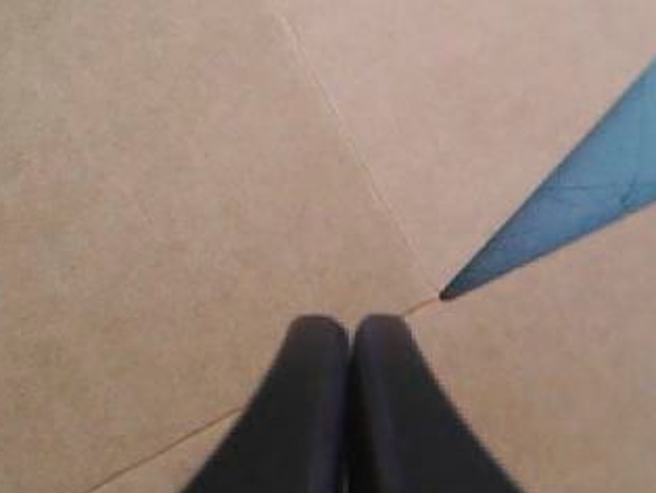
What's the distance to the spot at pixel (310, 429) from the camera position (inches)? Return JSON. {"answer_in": 3.7}
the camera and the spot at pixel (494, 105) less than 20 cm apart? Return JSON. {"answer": false}
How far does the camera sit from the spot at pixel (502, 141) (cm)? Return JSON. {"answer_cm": 28.0}
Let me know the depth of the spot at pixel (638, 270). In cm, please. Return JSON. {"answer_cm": 27.2}
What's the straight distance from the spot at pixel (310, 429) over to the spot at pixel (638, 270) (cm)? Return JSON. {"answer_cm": 19.6}
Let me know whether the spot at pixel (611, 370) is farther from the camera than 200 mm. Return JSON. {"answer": true}
